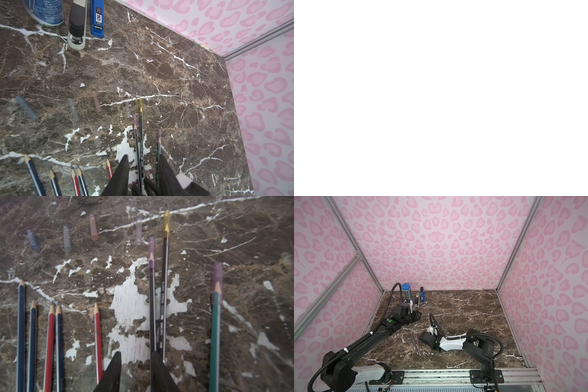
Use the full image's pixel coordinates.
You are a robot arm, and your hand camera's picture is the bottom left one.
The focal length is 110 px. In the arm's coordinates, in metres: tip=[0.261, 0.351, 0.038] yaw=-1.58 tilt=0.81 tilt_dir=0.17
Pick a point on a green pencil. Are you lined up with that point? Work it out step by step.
Green pencil: at (215, 332)
Spot straight below the gripper: (140, 352)
Error right in the image ~ 0.078 m
Error up in the image ~ 0.021 m
Image right, in the arm's axes = (cos(yaw), sin(yaw)) = (cos(-1.58), sin(-1.58)) = (-0.009, -1.000)
Image up, in the arm's axes = (-sin(yaw), cos(yaw)) = (1.000, -0.009)
Move = error right * image right + error up * image up = 0.078 * (-0.009, -1.000) + 0.021 * (1.000, -0.009) = (0.020, -0.078) m
Target = tip + move = (0.261, 0.351) + (0.020, -0.078) = (0.281, 0.273) m
Distance to move = sqrt(0.020**2 + (-0.078)**2) = 0.081 m
Lined up (within 0.02 m)? 0.081 >= 0.02, so no
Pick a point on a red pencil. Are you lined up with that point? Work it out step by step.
Red pencil: at (97, 332)
Spot straight below the gripper: (140, 352)
Error right in the image ~ -0.050 m
Error up in the image ~ 0.020 m
Image right, in the arm's axes = (cos(yaw), sin(yaw)) = (cos(-1.58), sin(-1.58)) = (-0.009, -1.000)
Image up, in the arm's axes = (-sin(yaw), cos(yaw)) = (1.000, -0.009)
Move = error right * image right + error up * image up = -0.050 * (-0.009, -1.000) + 0.020 * (1.000, -0.009) = (0.020, 0.050) m
Target = tip + move = (0.261, 0.351) + (0.020, 0.050) = (0.281, 0.401) m
Distance to move = sqrt(0.020**2 + 0.050**2) = 0.054 m
Lined up (within 0.02 m)? 0.054 >= 0.02, so no
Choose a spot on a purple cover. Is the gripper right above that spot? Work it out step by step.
Purple cover: at (151, 252)
Spot straight below the gripper: (140, 352)
Error right in the image ~ 0.018 m
Error up in the image ~ 0.116 m
Image right, in the arm's axes = (cos(yaw), sin(yaw)) = (cos(-1.58), sin(-1.58)) = (-0.009, -1.000)
Image up, in the arm's axes = (-sin(yaw), cos(yaw)) = (1.000, -0.009)
Move = error right * image right + error up * image up = 0.018 * (-0.009, -1.000) + 0.116 * (1.000, -0.009) = (0.116, -0.019) m
Target = tip + move = (0.261, 0.351) + (0.116, -0.019) = (0.377, 0.332) m
Distance to move = sqrt(0.116**2 + (-0.019)**2) = 0.118 m
Lined up (within 0.02 m)? 0.118 >= 0.02, so no
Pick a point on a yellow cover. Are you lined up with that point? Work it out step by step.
Yellow cover: at (167, 224)
Spot straight below the gripper: (140, 352)
Error right in the image ~ 0.042 m
Error up in the image ~ 0.157 m
Image right, in the arm's axes = (cos(yaw), sin(yaw)) = (cos(-1.58), sin(-1.58)) = (-0.009, -1.000)
Image up, in the arm's axes = (-sin(yaw), cos(yaw)) = (1.000, -0.009)
Move = error right * image right + error up * image up = 0.042 * (-0.009, -1.000) + 0.157 * (1.000, -0.009) = (0.157, -0.043) m
Target = tip + move = (0.261, 0.351) + (0.157, -0.043) = (0.418, 0.308) m
Distance to move = sqrt(0.157**2 + (-0.043)**2) = 0.163 m
Lined up (within 0.02 m)? 0.163 >= 0.02, so no
